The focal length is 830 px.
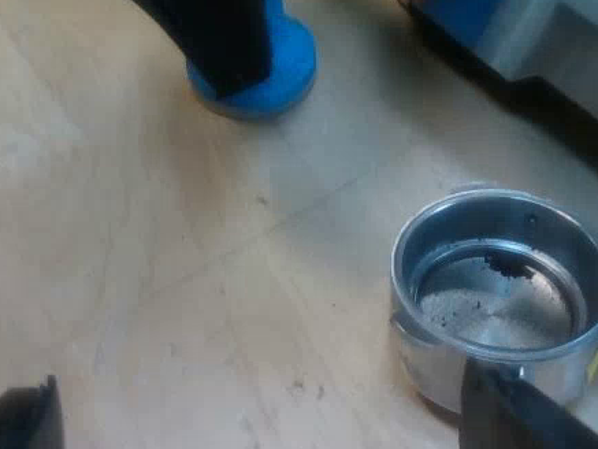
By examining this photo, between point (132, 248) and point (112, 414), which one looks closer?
point (112, 414)

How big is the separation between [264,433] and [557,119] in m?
0.162

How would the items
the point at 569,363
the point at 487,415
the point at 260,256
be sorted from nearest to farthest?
1. the point at 487,415
2. the point at 569,363
3. the point at 260,256

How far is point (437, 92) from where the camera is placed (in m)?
0.328

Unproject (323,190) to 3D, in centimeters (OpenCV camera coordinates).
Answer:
(0.9, -1.2, 29.9)

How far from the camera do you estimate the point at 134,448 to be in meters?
0.240

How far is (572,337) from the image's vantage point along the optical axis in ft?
0.706

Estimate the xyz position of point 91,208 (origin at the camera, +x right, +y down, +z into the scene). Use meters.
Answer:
(-0.074, -0.006, 0.297)

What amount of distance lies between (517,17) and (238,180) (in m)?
0.110

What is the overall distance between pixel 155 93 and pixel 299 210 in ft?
0.272

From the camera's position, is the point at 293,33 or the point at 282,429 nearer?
the point at 282,429

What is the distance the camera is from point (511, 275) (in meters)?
0.253

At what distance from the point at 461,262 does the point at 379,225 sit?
0.041 m

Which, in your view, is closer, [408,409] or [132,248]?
[408,409]

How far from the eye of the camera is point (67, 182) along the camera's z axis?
304 millimetres

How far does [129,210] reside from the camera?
29.6 cm

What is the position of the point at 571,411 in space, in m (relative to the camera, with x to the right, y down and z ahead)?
(0.079, 0.054, 0.245)

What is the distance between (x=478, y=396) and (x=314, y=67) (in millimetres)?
228

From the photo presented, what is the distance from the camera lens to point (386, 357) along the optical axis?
0.257 m

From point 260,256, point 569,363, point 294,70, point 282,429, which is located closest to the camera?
point 569,363

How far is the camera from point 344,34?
0.350m

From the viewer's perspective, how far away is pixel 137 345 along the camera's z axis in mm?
261

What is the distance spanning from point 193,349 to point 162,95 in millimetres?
117
